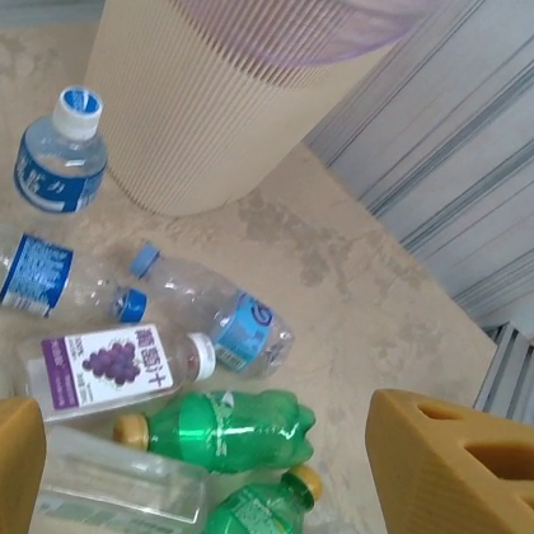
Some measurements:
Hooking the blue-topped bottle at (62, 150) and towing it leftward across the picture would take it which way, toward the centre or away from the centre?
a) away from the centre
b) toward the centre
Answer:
a
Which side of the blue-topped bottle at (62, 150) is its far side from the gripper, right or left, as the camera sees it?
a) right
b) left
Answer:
b
